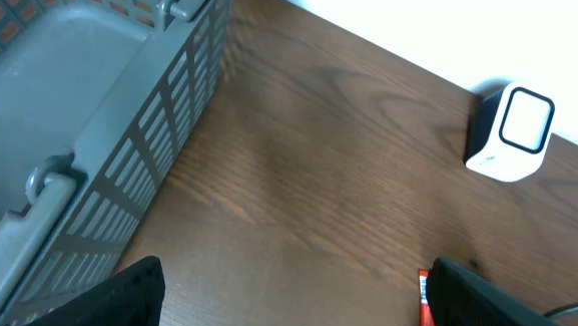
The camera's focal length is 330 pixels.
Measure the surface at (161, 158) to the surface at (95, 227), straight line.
10.4 cm

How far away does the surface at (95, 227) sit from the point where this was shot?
20.9 cm

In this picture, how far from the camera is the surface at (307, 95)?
48.4 cm

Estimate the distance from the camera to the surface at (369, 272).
41.9 cm

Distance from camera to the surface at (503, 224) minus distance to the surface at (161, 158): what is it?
17.7 cm

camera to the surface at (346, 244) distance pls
42.5 cm

